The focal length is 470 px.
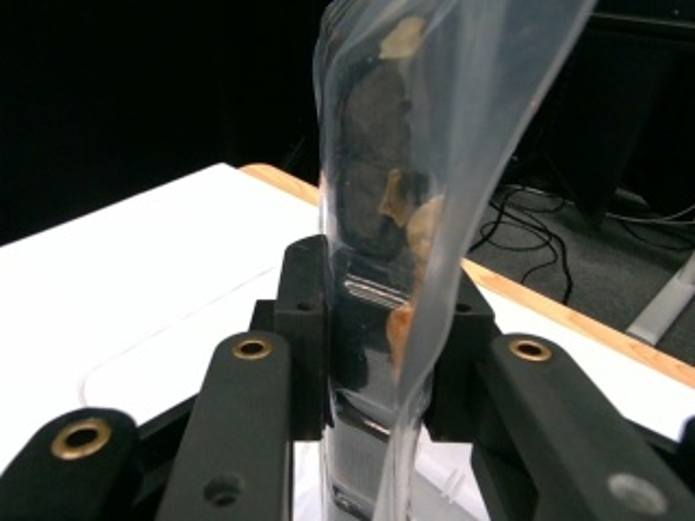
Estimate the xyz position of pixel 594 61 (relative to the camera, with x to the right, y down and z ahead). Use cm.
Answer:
(75.2, -60.9, 147.8)

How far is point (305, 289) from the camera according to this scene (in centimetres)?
8.7

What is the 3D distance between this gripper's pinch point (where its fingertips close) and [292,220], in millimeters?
334

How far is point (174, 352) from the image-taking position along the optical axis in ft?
1.008

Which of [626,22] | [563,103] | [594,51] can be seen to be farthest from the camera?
[563,103]

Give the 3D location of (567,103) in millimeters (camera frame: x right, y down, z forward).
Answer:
(749, -538, 1645)

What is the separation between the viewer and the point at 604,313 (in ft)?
4.354

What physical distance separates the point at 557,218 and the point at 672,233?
35.4cm

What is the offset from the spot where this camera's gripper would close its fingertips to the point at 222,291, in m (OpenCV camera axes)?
(-0.099, 0.018, 0.244)

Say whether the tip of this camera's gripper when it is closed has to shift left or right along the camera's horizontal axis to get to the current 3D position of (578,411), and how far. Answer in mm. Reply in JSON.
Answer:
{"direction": "right", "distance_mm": 27}

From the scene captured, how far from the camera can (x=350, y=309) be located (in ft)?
0.272

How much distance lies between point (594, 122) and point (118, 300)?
4.963ft

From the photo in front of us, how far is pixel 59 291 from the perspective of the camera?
35.5 centimetres

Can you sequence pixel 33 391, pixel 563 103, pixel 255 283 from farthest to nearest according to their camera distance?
pixel 563 103 > pixel 255 283 > pixel 33 391

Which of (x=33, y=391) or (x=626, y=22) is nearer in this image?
(x=33, y=391)

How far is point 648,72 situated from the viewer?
121.2 cm

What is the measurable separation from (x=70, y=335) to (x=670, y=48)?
0.915 m

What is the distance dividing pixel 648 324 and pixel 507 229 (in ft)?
1.760

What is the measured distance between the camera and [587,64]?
4.978 ft

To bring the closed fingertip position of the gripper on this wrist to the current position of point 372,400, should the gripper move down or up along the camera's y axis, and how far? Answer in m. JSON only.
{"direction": "down", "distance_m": 0.019}

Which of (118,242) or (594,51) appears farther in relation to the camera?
(594,51)

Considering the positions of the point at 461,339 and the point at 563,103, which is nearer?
the point at 461,339

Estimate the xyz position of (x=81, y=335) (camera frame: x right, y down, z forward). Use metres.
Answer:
(-0.186, 0.052, 0.319)

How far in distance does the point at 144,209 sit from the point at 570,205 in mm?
1686

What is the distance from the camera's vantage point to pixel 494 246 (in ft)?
5.184

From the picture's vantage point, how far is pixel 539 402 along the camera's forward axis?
0.064 m
